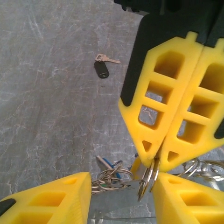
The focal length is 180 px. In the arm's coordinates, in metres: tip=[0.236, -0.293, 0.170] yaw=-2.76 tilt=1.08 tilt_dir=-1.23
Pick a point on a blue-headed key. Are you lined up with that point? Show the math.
Blue-headed key: pixel (108, 164)
Spot straight below the gripper: (113, 217)
Error right in the picture ≈ -0.009 m
Error up in the picture ≈ 0.066 m
Picture right, in the arm's axes = (cos(yaw), sin(yaw)) = (cos(-2.76), sin(-2.76)) = (-0.928, -0.372)
Picture up, in the arm's axes = (-sin(yaw), cos(yaw)) = (0.372, -0.928)
Move = error right × picture right + error up × picture up = -0.009 × (-0.928, -0.372) + 0.066 × (0.372, -0.928) = (0.033, -0.058) m
Goal = tip + move = (0.236, -0.293) + (0.033, -0.058) = (0.269, -0.351) m
Distance to move = √(0.033² + (-0.058)²) = 0.067 m
Lined up (within 0.02 m)? 0.067 ≥ 0.02, so no
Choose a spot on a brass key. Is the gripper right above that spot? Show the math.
Brass key: pixel (108, 59)
Spot straight below the gripper: (113, 217)
Error right in the picture ≈ -0.017 m
Error up in the picture ≈ 0.288 m
Picture right, in the arm's axes = (cos(yaw), sin(yaw)) = (cos(-2.76), sin(-2.76)) = (-0.928, -0.372)
Picture up, in the arm's axes = (-sin(yaw), cos(yaw)) = (0.372, -0.928)
Move = error right × picture right + error up × picture up = -0.017 × (-0.928, -0.372) + 0.288 × (0.372, -0.928) = (0.123, -0.261) m
Goal = tip + move = (0.236, -0.293) + (0.123, -0.261) = (0.359, -0.554) m
Distance to move = √(0.123² + (-0.261)²) = 0.289 m
Lined up (within 0.02 m)? 0.289 ≥ 0.02, so no
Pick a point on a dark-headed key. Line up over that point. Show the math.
Dark-headed key: pixel (101, 70)
Spot straight below the gripper: (113, 217)
Error right in the picture ≈ -0.028 m
Error up in the picture ≈ 0.253 m
Picture right, in the arm's axes = (cos(yaw), sin(yaw)) = (cos(-2.76), sin(-2.76)) = (-0.928, -0.372)
Picture up, in the arm's axes = (-sin(yaw), cos(yaw)) = (0.372, -0.928)
Move = error right × picture right + error up × picture up = -0.028 × (-0.928, -0.372) + 0.253 × (0.372, -0.928) = (0.120, -0.224) m
Goal = tip + move = (0.236, -0.293) + (0.120, -0.224) = (0.356, -0.517) m
Distance to move = √(0.120² + (-0.224)²) = 0.254 m
Lined up before moving (within 0.02 m)? 0.254 ≥ 0.02, so no
